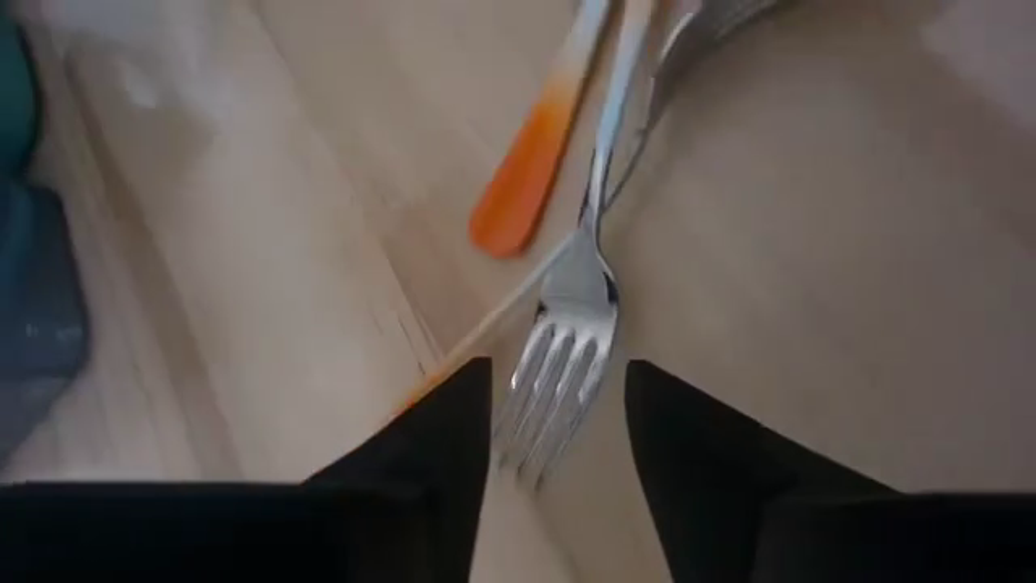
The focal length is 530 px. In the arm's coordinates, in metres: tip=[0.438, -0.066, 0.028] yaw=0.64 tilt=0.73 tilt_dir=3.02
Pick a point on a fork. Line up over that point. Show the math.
Fork: pixel (565, 331)
Spot straight below the gripper: (625, 383)
Gap right in the picture ≈ -0.013 m
Gap up in the picture ≈ 0.014 m
Picture right, in the arm's axes = (cos(yaw), sin(yaw)) = (cos(0.64), sin(0.64)) = (0.802, 0.597)
Picture up, in the arm's axes = (-sin(yaw), cos(yaw)) = (-0.597, 0.802)
Move = gap right × picture right + gap up × picture up = -0.013 × (0.802, 0.597) + 0.014 × (-0.597, 0.802) = (-0.019, 0.003) m
New position = tip + move = (0.438, -0.066) + (-0.019, 0.003) = (0.419, -0.063) m
Distance to move = √((-0.019)² + 0.003²) = 0.019 m
Already lined up (within 0.02 m)? 0.019 < 0.02, so yes
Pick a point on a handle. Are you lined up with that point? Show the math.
Handle: pixel (526, 154)
Spot straight below the gripper: (625, 383)
Gap right in the picture ≈ -0.025 m
Gap up in the picture ≈ 0.065 m
Picture right, in the arm's axes = (cos(yaw), sin(yaw)) = (cos(0.64), sin(0.64)) = (0.802, 0.597)
Picture up, in the arm's axes = (-sin(yaw), cos(yaw)) = (-0.597, 0.802)
Move = gap right × picture right + gap up × picture up = -0.025 × (0.802, 0.597) + 0.065 × (-0.597, 0.802) = (-0.059, 0.037) m
New position = tip + move = (0.438, -0.066) + (-0.059, 0.037) = (0.379, -0.029) m
Distance to move = √((-0.059)² + 0.037²) = 0.070 m
Lined up (within 0.02 m)? 0.070 ≥ 0.02, so no
